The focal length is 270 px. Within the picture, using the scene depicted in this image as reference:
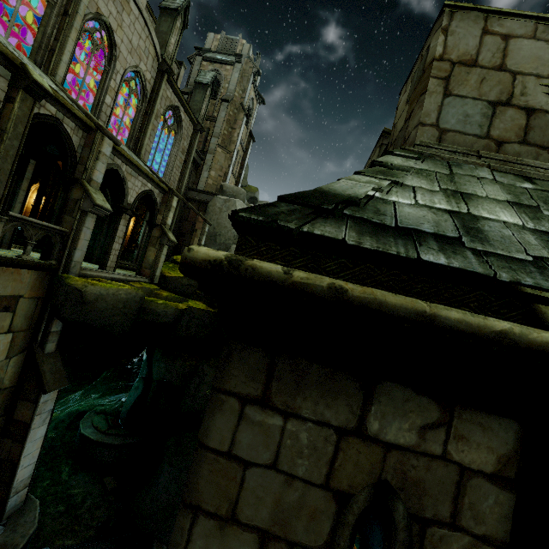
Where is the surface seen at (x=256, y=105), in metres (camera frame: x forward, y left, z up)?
(31.78, 2.14, 19.52)

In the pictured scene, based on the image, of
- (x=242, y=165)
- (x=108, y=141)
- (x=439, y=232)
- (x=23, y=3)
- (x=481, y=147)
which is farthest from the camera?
(x=242, y=165)

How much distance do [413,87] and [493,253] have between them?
313cm

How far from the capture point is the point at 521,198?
2287mm

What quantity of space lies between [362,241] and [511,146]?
8.95 feet

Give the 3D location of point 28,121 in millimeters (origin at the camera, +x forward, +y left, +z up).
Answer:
(8023, 7183, 4476)

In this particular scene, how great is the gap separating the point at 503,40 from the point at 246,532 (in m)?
5.08

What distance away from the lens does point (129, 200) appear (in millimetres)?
13695

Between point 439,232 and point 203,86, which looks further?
point 203,86

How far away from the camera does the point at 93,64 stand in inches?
714

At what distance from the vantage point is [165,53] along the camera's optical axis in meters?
17.2

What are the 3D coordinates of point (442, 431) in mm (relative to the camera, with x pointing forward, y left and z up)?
(1451, -887, -828)

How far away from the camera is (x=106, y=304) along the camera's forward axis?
10.6 metres

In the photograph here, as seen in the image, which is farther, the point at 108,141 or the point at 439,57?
the point at 108,141

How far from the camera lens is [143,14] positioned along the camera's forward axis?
15070 millimetres

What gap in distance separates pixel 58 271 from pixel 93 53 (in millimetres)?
10882

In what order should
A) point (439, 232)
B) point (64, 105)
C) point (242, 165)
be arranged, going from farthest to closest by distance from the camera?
point (242, 165) > point (64, 105) > point (439, 232)

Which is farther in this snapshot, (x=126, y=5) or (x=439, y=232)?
(x=126, y=5)

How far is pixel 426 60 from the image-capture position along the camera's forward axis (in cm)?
330

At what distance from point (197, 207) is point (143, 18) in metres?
13.0

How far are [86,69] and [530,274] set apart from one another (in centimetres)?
1819

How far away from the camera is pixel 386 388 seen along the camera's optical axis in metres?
1.49

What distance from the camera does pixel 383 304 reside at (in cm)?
129
